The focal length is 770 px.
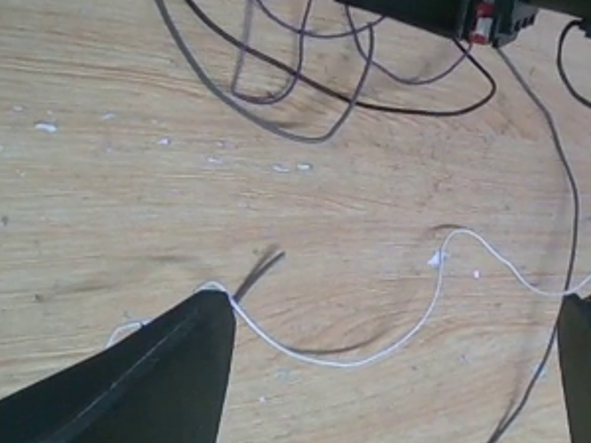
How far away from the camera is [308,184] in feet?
1.350

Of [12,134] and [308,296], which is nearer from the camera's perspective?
[12,134]

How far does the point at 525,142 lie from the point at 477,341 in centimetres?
14.9

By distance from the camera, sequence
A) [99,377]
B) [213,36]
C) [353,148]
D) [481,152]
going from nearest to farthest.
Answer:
[99,377] < [213,36] < [353,148] < [481,152]

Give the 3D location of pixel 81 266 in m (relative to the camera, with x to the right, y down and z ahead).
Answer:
(-0.089, 0.019, 0.337)

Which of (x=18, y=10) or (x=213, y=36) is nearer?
(x=18, y=10)

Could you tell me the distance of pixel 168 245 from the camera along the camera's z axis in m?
0.361

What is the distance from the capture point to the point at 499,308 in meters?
0.486

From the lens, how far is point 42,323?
1.065ft

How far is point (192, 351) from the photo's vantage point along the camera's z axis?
12.5cm

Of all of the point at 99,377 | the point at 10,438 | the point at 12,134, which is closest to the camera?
the point at 10,438

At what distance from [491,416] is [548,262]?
12.0 cm

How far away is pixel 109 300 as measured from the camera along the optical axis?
0.342m

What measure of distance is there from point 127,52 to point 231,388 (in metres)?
0.163

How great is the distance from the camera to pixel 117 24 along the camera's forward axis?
362mm

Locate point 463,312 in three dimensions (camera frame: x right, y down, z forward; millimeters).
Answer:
(104, 56, 466)

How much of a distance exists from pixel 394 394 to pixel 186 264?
14.4cm

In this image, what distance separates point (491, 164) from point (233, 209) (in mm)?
200

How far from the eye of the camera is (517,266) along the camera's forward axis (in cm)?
50.1

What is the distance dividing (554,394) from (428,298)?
0.133m

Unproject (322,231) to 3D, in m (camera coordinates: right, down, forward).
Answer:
(0.015, 0.005, 0.412)

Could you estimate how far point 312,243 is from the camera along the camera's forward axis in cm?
40.8

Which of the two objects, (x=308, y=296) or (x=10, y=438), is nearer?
(x=10, y=438)
